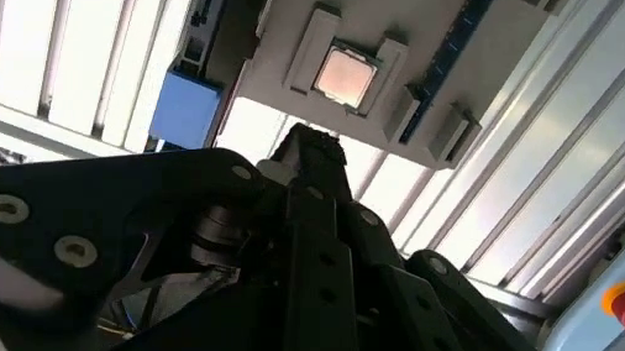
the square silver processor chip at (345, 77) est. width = 3.3 centimeters
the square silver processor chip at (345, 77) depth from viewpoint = 31.6 centimeters
